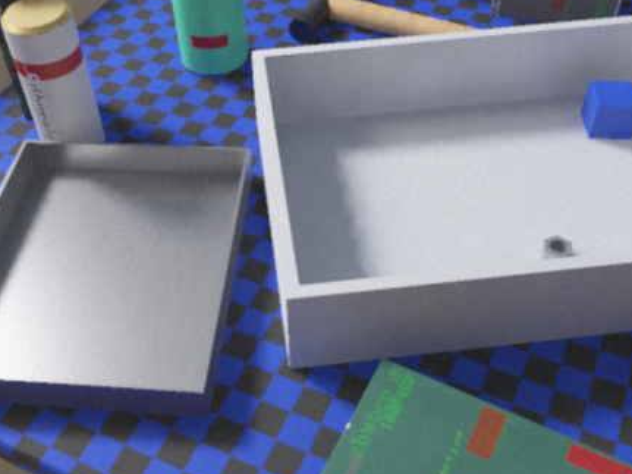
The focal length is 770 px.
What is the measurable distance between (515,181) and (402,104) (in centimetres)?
12.4

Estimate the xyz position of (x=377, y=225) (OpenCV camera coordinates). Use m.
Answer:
(0.047, -0.009, 0.594)

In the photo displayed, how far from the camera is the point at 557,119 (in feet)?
2.22

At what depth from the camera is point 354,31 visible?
78.1 cm

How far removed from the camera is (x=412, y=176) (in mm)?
630

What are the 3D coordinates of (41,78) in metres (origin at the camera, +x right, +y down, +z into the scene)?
(-0.212, -0.122, 0.580)

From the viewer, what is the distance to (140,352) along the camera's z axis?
515 mm

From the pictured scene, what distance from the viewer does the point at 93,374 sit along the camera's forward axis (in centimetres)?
50.4

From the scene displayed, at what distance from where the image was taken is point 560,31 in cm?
64.7

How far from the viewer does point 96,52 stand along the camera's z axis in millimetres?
762

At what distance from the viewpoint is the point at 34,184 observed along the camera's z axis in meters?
0.63

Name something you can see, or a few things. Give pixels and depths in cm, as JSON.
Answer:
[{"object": "can", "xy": [53, 69], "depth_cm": 57.6}, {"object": "tray", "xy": [96, 281], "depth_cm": 55.7}]
